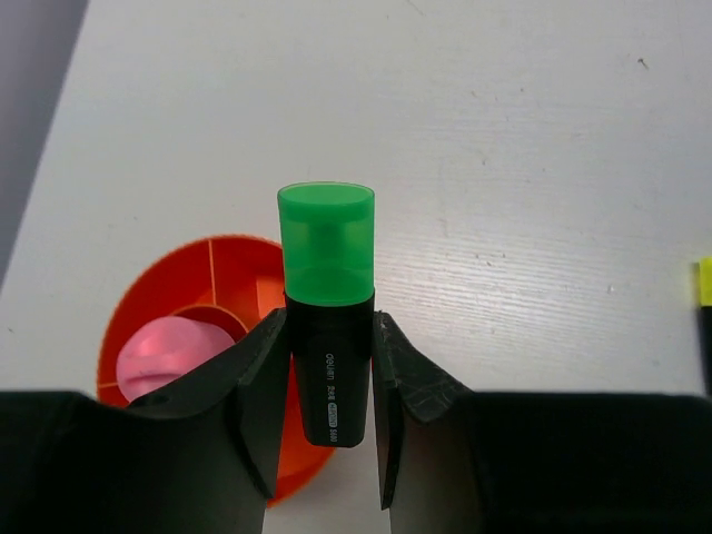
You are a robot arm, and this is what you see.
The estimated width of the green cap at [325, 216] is 2.6 cm.
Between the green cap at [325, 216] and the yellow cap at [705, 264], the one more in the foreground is the green cap.
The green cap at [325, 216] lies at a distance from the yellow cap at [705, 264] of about 29.1 cm.
